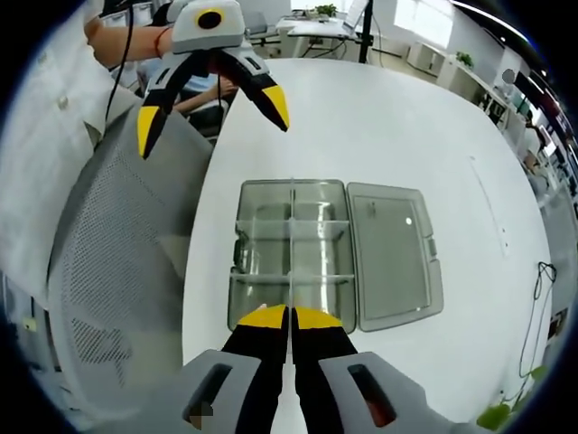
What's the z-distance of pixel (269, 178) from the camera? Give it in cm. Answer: 27.1 cm
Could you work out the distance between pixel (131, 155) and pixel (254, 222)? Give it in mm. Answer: 196 mm
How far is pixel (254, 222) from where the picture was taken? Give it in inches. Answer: 7.4 in
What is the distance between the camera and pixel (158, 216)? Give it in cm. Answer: 22.1 cm
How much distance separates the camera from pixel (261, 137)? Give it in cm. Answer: 31.0 cm
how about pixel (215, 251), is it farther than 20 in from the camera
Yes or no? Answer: no
